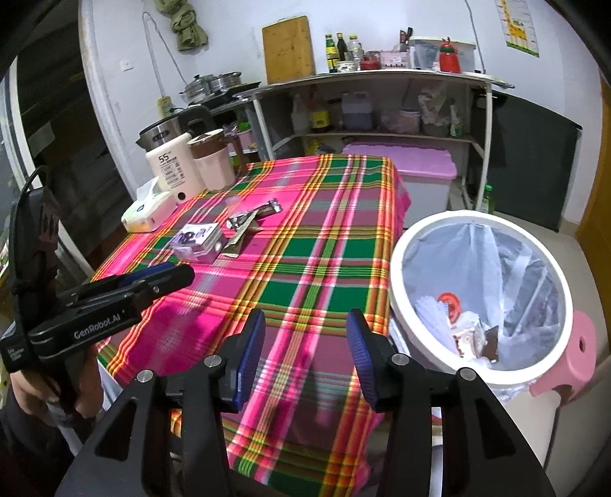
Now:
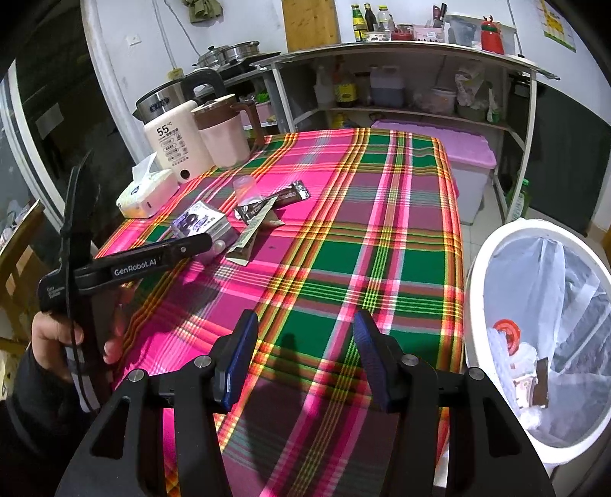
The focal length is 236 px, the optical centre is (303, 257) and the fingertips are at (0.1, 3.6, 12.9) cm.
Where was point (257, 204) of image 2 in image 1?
[243, 216]
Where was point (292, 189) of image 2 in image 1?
[269, 205]
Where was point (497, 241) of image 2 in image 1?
[420, 228]
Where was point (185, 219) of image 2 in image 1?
[183, 236]
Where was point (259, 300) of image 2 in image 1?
[246, 277]
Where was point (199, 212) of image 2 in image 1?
[195, 229]
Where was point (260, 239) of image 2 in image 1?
[246, 240]
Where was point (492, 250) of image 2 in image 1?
[415, 235]
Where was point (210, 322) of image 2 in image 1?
[212, 295]
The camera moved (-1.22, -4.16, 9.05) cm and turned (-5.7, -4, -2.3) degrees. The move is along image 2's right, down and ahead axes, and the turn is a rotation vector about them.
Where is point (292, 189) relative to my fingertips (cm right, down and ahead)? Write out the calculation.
Same point in image 1: (269, 205)
Lens distortion: too large to triangulate
Depth ≈ 27.3 cm
Right of the camera ≈ -1.3 cm
Down from the camera ≈ -8.2 cm
From the fingertips = (right, down, depth) - fingertips = (-1.3, -8.2, 27.3) - (0.1, 3.6, 12.9) = (-1.4, -11.8, 14.4) cm
If I closed now, would that point be between the fingertips? no
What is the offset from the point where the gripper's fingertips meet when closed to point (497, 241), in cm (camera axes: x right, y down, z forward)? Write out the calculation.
Same point in image 1: (420, 228)
Lens distortion: too large to triangulate
Depth ≈ 16.0 cm
Right of the camera ≈ 17.6 cm
Down from the camera ≈ -1.5 cm
From the fingertips = (right, down, depth) - fingertips = (17.6, -1.5, 16.0) - (0.1, 3.6, 12.9) = (17.5, -5.1, 3.1) cm
If I closed now, would that point be between the fingertips? no
